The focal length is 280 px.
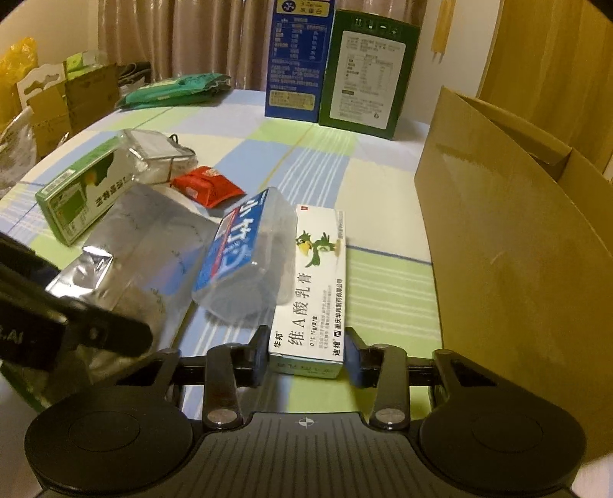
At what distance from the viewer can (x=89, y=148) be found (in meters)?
0.34

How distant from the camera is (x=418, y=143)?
0.44 m

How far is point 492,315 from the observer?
12.4cm

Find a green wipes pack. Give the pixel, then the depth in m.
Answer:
(172, 90), 0.439 m

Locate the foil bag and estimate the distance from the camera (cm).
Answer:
(146, 245), 14.8 cm

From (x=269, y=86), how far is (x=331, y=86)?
10.1 centimetres

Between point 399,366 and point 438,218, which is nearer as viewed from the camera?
point 399,366

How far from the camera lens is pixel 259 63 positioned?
1137mm

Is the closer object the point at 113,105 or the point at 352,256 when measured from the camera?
the point at 352,256

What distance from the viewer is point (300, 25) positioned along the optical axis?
317 millimetres

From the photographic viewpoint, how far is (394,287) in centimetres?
21.4

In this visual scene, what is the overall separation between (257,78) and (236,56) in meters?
0.17

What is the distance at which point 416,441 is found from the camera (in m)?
0.05

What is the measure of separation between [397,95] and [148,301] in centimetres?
42.8

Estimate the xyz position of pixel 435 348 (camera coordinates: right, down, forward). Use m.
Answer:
(0.090, 0.057, 0.179)

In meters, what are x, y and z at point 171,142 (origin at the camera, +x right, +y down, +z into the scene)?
(-0.146, -0.135, 0.269)

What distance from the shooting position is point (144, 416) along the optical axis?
0.05m

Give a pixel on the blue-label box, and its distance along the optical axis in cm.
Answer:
[245, 249], 15.4 cm

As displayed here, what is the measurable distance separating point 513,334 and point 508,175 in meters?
0.08

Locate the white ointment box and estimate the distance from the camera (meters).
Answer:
[314,291], 0.165 meters

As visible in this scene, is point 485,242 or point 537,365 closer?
point 537,365

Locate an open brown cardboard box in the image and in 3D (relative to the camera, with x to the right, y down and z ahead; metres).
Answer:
(517, 249), at (0.101, -0.008, 0.110)

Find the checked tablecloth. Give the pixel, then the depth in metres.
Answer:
(383, 276), 0.221 metres
